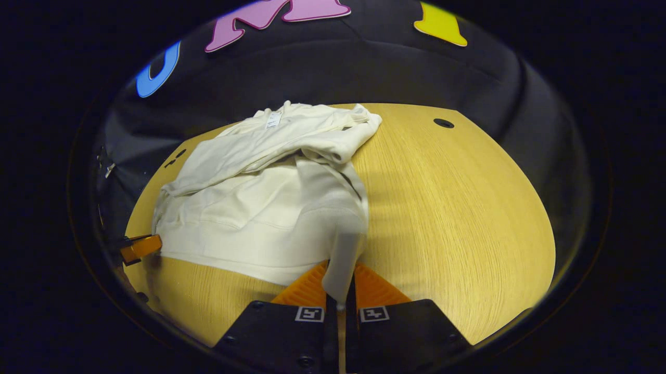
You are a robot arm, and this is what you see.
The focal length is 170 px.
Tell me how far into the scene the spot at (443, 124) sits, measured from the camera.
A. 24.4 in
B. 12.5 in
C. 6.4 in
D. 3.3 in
B
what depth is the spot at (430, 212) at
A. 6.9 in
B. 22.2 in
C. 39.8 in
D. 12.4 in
A
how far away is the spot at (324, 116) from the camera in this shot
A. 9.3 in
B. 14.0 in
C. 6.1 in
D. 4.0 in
B
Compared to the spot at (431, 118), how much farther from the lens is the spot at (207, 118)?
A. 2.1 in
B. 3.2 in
B
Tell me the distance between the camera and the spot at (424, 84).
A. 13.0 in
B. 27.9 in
A
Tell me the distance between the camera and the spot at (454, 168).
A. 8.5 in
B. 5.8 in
A
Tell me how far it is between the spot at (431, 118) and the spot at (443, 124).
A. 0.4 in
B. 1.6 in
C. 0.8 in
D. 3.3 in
B
